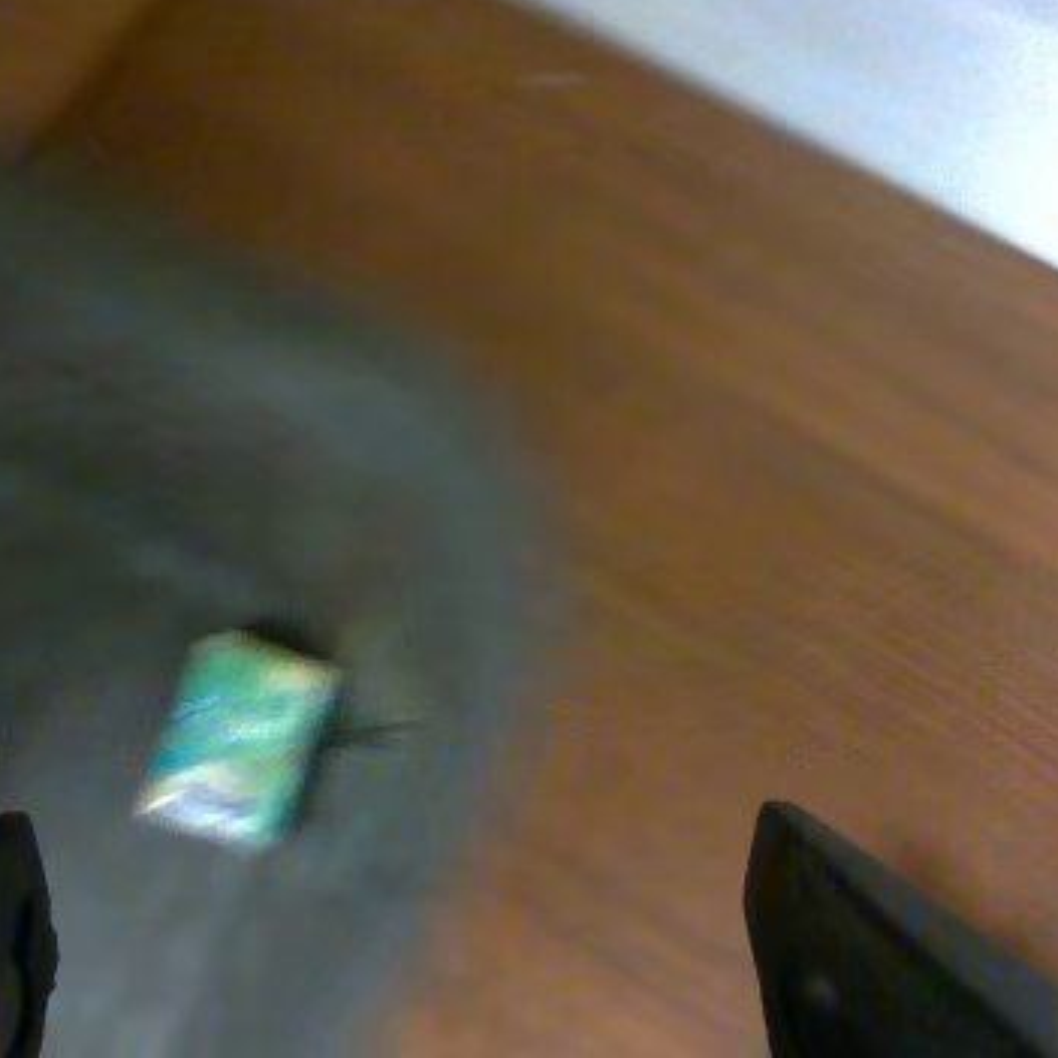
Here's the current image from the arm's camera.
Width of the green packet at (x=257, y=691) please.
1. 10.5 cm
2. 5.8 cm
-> 2
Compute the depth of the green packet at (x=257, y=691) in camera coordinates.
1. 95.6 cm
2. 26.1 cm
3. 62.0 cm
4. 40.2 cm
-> 4
